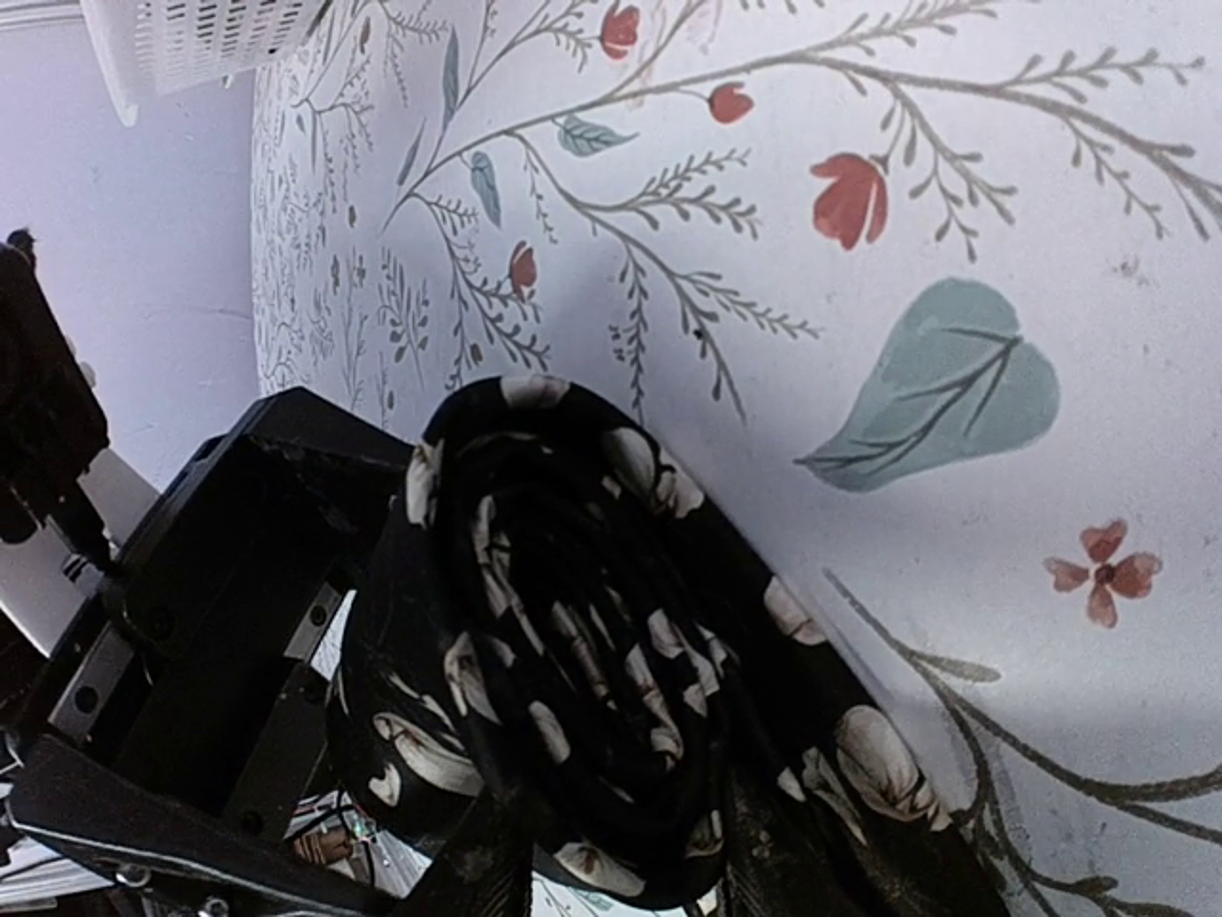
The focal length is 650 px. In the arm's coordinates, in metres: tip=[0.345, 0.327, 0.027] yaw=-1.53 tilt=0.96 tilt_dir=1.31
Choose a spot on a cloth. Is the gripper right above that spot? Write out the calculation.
Cloth: pixel (575, 654)
Where the gripper would land: (622, 787)
Offset right in the picture ≈ -0.002 m
Offset up in the picture ≈ 0.026 m
Picture right, in the arm's axes = (cos(yaw), sin(yaw)) = (cos(-1.53), sin(-1.53)) = (0.041, -0.999)
Picture up, in the arm's axes = (-sin(yaw), cos(yaw)) = (0.999, 0.041)
Move = offset right × picture right + offset up × picture up = -0.002 × (0.041, -0.999) + 0.026 × (0.999, 0.041) = (0.026, 0.003) m
Target = tip + move = (0.345, 0.327) + (0.026, 0.003) = (0.371, 0.330) m
Length of the move = √(0.026² + 0.003²) = 0.026 m
Lined up (within 0.02 m)? 0.026 ≥ 0.02, so no
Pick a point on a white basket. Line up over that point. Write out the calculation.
White basket: pixel (155, 46)
Where the gripper would land: (622, 787)
Offset right in the picture ≈ -0.233 m
Offset up in the picture ≈ 0.210 m
Picture right, in the arm's axes = (cos(yaw), sin(yaw)) = (cos(-1.53), sin(-1.53)) = (0.041, -0.999)
Picture up, in the arm's axes = (-sin(yaw), cos(yaw)) = (0.999, 0.041)
Move = offset right × picture right + offset up × picture up = -0.233 × (0.041, -0.999) + 0.210 × (0.999, 0.041) = (0.200, 0.241) m
Target = tip + move = (0.345, 0.327) + (0.200, 0.241) = (0.545, 0.568) m
Length of the move = √(0.200² + 0.241²) = 0.313 m
Lined up before the move (within 0.02 m)? 0.313 ≥ 0.02, so no
